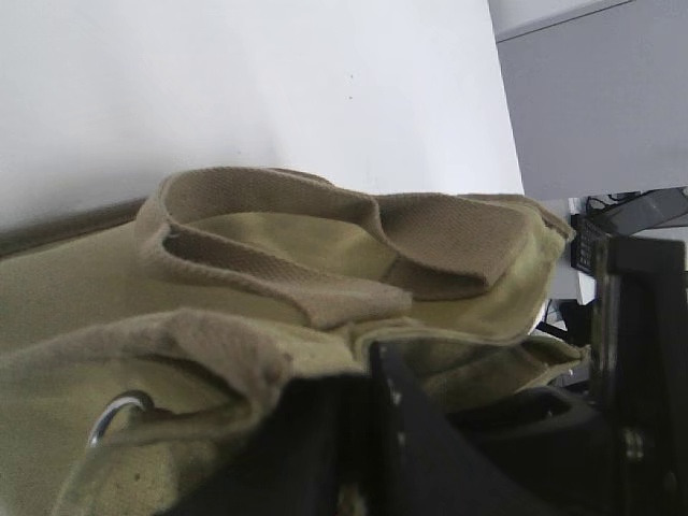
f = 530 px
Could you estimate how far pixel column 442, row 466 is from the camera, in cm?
7.2 centimeters
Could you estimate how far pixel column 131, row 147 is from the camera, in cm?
28.4 centimeters
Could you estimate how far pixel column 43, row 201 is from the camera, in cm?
25.1 centimeters
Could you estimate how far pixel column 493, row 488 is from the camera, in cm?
6.6 centimeters
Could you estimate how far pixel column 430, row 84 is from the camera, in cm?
51.6 centimeters
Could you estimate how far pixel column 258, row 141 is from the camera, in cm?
34.9 centimeters
